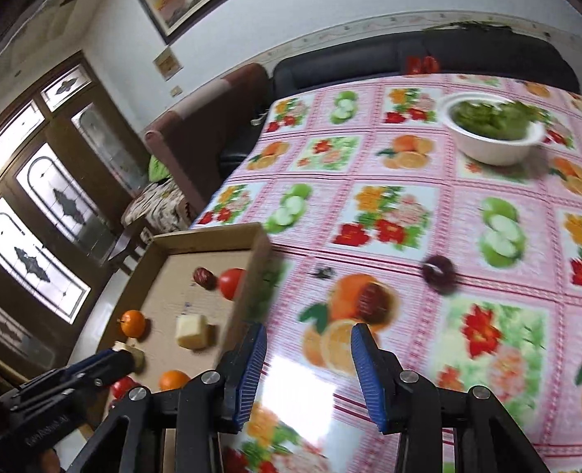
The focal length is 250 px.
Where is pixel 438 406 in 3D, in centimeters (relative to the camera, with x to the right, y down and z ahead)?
(4.3, 4.9, 5.3)

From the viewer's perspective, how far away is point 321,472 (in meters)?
0.114

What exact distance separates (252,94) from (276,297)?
63.89 inches

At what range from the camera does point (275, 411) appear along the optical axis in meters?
0.160

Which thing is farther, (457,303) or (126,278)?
(126,278)

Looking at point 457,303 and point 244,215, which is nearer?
point 457,303

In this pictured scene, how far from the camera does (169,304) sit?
0.283 m

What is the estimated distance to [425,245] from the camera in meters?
0.205

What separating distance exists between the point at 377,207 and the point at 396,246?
5.8 cm

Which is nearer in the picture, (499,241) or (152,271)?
(499,241)

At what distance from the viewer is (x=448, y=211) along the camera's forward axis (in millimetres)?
216

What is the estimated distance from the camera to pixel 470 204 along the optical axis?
209 millimetres

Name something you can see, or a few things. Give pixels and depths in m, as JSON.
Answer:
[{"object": "red date", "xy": [374, 304], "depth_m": 0.175}, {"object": "tablecloth", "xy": [506, 351], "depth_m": 0.115}]

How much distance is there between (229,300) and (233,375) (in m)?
0.183

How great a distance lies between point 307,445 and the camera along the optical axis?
13.2cm

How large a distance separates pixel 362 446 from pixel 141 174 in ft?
11.496

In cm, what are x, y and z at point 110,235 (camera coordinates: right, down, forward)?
(-219.0, -7.2, 251.3)

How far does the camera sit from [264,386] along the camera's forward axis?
0.178 meters
